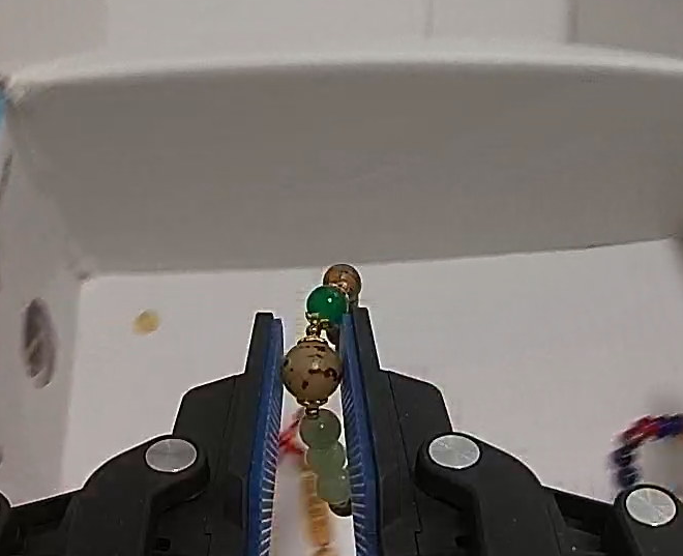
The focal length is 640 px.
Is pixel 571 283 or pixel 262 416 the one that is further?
pixel 571 283

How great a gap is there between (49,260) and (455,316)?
0.182 metres

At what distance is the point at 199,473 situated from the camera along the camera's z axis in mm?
77

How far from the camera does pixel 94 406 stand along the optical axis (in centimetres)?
25.3

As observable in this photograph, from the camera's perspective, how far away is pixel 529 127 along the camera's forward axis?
240 mm

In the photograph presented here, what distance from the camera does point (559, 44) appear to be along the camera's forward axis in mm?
435

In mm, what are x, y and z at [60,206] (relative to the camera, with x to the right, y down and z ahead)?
(-115, -27, 241)

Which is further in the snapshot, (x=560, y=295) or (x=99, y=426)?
(x=560, y=295)

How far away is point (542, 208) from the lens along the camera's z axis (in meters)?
0.286

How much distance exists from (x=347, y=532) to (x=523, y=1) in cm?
37.6

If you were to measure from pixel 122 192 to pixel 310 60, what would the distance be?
0.094 m

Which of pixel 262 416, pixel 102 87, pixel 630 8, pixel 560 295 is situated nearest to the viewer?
pixel 262 416

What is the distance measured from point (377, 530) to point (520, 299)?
242 millimetres

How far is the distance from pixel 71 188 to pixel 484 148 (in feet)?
0.544

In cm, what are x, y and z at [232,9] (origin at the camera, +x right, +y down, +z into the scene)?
(-7.3, -17.8, 39.4)

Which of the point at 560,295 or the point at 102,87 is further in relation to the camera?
the point at 560,295

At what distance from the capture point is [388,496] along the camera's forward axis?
3.02 inches

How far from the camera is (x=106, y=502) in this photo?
0.225 ft

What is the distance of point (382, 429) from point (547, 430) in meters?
0.202

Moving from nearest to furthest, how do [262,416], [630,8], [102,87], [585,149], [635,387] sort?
[262,416] → [102,87] → [585,149] → [635,387] → [630,8]

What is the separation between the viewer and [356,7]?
1.333 feet

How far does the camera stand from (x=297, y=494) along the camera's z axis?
9.49 inches

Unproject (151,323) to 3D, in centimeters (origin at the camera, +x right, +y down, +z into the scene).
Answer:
(-8.4, 2.2, 27.6)
